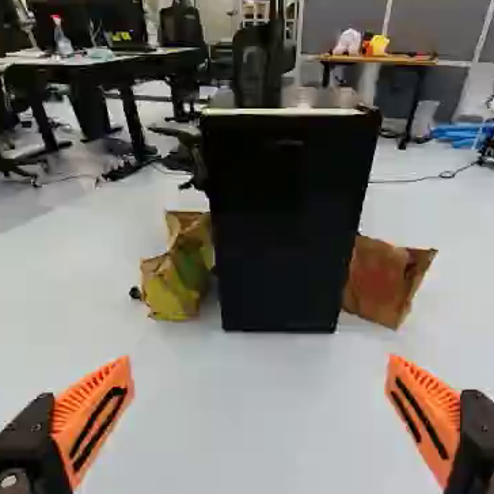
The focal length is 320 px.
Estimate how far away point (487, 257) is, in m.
1.734
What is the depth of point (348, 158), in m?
0.873
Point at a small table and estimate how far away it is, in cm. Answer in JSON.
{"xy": [379, 59], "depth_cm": 272.8}
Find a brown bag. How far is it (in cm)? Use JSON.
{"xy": [387, 280], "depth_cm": 131.0}
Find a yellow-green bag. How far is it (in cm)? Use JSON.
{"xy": [178, 268], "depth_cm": 135.0}
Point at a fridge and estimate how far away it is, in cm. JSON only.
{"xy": [291, 224], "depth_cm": 100.8}
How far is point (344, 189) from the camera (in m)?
0.928
